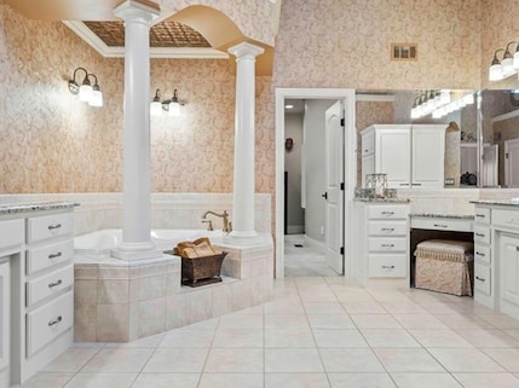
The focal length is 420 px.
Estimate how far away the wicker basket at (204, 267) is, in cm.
319.5
